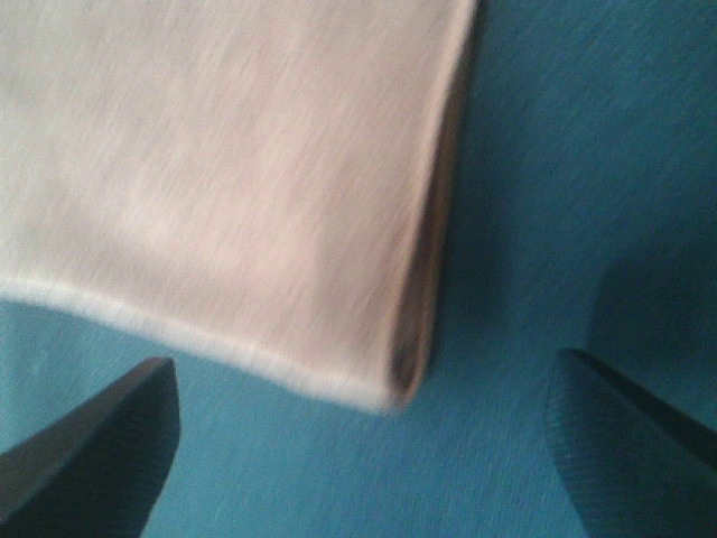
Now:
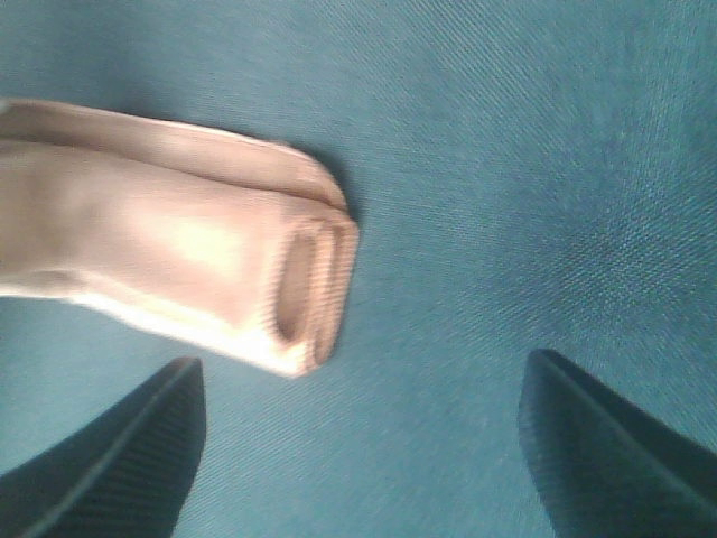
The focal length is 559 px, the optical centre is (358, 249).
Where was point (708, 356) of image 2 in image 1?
out of view
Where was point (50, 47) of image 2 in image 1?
out of view
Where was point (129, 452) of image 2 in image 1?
on the gripper
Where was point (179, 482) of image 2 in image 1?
on the gripper
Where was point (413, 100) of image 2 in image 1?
out of view
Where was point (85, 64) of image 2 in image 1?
out of view
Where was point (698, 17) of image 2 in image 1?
out of view
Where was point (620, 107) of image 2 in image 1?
out of view
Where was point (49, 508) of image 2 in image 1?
on the gripper
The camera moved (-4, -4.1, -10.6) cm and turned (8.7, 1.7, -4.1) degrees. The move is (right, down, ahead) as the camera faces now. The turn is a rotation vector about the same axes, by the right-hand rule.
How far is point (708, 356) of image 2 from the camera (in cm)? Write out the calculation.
In image 1: out of view, so can't triangulate
Depth by eye ≈ 21.1 cm
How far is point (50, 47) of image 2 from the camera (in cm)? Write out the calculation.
In image 1: out of view, so can't triangulate
Depth by eye ≈ 33.0 cm
